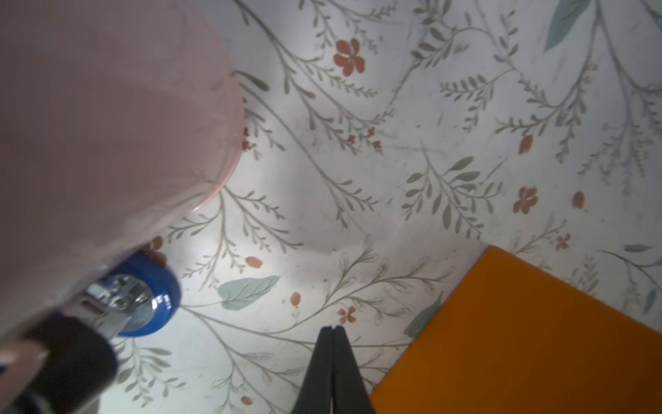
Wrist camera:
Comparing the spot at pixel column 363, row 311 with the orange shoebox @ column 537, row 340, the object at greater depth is the spot at pixel column 363, row 311.
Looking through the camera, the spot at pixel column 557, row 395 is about 3.5 inches away.
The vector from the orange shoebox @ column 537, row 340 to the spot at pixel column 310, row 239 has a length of 4.4 inches.
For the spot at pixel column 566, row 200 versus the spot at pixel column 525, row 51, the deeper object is the spot at pixel column 566, row 200.
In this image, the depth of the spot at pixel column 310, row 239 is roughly 4.8 inches.
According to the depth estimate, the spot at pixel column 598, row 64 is 4.9 inches from the camera.
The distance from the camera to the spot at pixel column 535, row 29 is 4.5 inches.
